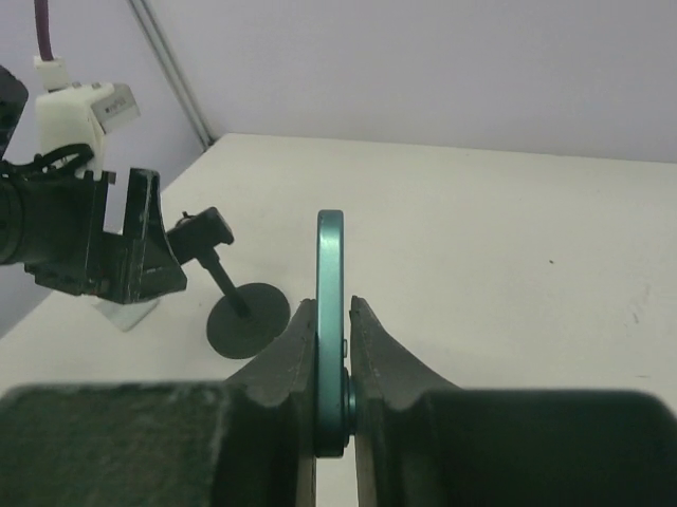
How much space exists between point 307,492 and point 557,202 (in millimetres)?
589

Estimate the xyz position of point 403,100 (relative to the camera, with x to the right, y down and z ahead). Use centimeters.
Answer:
(10.8, -26.9, 69.8)

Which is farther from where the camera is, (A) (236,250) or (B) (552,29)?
(A) (236,250)

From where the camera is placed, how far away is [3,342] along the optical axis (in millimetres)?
626

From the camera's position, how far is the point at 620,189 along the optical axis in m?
0.558

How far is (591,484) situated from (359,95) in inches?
30.09

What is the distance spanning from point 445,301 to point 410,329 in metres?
0.056

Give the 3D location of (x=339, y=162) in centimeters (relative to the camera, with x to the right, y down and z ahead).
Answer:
(-0.1, -17.9, 76.3)

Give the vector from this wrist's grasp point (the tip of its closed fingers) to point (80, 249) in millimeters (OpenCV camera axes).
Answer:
(-182, -24, 141)

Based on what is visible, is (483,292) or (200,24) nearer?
(483,292)

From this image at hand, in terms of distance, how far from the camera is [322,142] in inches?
32.62

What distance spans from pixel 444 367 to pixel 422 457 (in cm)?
42.2

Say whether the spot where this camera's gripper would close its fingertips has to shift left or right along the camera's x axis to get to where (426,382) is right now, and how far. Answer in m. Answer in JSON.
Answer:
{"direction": "right", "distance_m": 0.017}

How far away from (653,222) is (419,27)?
411 millimetres

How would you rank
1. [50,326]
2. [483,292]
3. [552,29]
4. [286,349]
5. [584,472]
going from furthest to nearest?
[50,326] > [552,29] > [483,292] > [286,349] > [584,472]

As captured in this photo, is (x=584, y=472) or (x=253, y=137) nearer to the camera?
(x=584, y=472)

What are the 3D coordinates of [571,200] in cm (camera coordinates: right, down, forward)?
(32.0, -8.1, 56.5)

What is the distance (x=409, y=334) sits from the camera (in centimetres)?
47.5

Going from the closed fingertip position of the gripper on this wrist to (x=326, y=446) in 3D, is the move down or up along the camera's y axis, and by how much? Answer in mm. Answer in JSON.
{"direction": "down", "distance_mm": 29}

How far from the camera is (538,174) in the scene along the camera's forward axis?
0.616 m

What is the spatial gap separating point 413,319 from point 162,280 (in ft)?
0.920

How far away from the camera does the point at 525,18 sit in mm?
533

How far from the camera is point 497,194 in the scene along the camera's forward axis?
605mm

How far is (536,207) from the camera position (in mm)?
570

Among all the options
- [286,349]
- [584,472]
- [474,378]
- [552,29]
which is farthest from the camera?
[552,29]

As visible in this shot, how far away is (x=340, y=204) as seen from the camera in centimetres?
67.2

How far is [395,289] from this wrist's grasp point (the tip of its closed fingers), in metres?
0.382
